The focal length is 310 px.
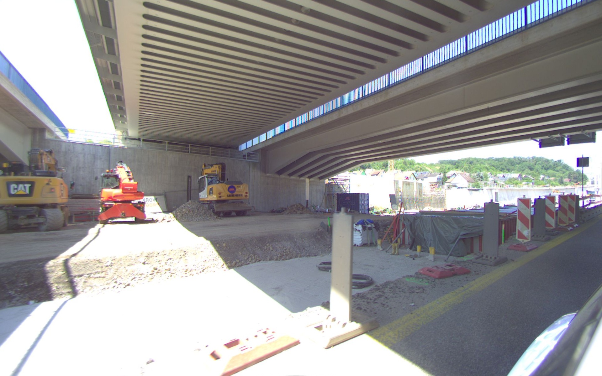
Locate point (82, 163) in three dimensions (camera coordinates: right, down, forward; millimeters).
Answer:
(-16973, -1586, 24595)

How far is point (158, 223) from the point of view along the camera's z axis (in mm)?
16983

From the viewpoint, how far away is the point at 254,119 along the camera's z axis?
74.7 ft

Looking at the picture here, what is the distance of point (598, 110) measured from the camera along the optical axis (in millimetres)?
14350

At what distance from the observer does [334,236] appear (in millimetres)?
14817

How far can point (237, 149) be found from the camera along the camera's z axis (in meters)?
35.2

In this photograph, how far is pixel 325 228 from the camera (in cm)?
1447

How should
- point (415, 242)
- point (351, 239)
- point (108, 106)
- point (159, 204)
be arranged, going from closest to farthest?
point (415, 242), point (351, 239), point (108, 106), point (159, 204)

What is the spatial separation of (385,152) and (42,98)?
27053 mm

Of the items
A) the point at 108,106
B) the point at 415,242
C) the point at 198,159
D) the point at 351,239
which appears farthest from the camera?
the point at 198,159

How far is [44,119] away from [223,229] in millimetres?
16858

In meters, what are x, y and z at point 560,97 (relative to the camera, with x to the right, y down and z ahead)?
(10.93, -3.46, 12.93)

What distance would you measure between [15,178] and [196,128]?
1364 centimetres

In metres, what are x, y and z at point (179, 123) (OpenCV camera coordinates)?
(-9.41, -4.68, 24.93)

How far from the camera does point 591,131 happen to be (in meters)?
18.4

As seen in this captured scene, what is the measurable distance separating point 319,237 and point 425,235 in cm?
419

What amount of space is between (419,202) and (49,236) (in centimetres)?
5529

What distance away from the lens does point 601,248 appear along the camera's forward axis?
25.5ft

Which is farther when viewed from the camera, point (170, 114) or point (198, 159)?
point (198, 159)

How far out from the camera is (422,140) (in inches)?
923

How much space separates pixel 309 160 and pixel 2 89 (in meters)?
23.2

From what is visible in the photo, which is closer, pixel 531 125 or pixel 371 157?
pixel 531 125
